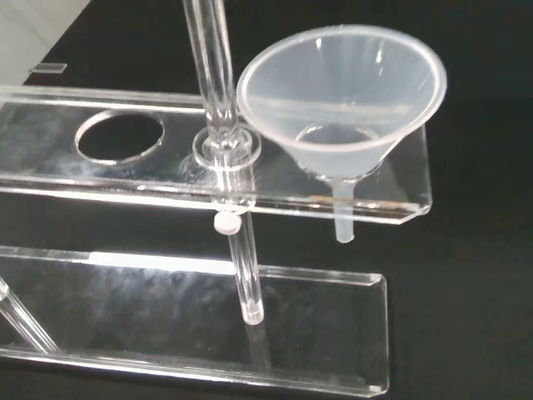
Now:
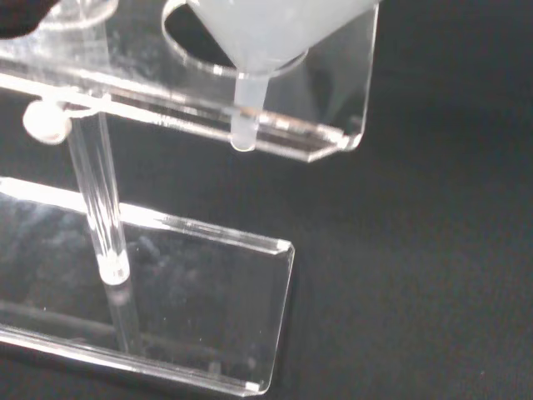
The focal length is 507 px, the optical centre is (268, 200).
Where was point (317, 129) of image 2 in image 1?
[401, 205]
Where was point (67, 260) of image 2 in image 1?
[217, 311]
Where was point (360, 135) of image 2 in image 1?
[429, 205]
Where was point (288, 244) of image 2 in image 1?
[380, 276]
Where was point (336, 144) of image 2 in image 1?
[415, 212]
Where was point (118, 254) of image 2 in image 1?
[256, 301]
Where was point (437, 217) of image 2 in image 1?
[500, 235]
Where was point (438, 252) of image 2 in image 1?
[505, 265]
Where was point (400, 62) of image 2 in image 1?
[443, 106]
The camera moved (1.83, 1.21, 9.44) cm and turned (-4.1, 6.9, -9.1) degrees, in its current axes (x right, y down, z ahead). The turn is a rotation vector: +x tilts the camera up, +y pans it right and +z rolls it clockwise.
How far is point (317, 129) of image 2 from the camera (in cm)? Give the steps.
Same point in image 1: (401, 205)
Lens distortion: small
Corrected for the turn = (401, 205) rotated by (4.1, -6.9, 9.1) degrees = (338, 185)
Disparity in y = 185 − 129 = 56 px
Pixels from centre = 185 − 200 = -15 px
Depth = (focal length × move down − pixels from centre × move ahead) ÷ disparity = (507 × 1.21 − (-15) × 9.44) ÷ 56 = (613.47 − (-141.6)) ÷ 56 = 755.07 ÷ 56 = 13.5 cm
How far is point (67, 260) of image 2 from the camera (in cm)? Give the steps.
Same point in image 1: (217, 311)
Lens distortion: small
Corrected for the turn = (217, 311) rotated by (4.1, -6.9, 9.1) degrees = (141, 261)
Disparity in x = 141 − 67 = 74 px
Pixels from centre = 141 − 268 = -127 px
Depth = (focal length × move right − pixels from centre × move ahead) ÷ disparity = (507 × 1.83 − (-127) × 9.44) ÷ 74 = (927.81 − (-1198.88)) ÷ 74 = 2126.69 ÷ 74 = 28.7 cm
